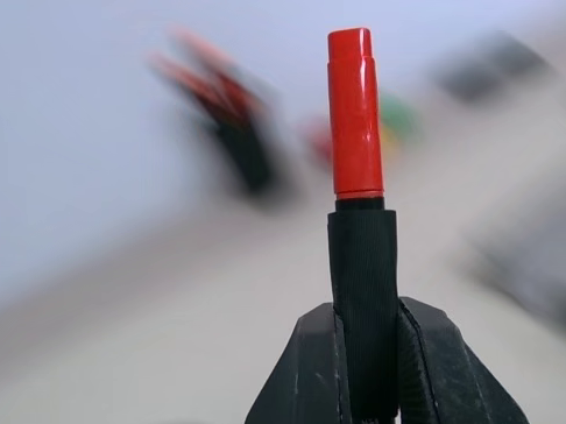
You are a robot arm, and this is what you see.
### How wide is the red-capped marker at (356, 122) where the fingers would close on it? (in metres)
Approx. 0.010 metres.

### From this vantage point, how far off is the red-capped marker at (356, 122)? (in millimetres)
Approx. 94 millimetres.

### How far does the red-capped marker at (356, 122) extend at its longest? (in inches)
Approx. 1.4 inches.

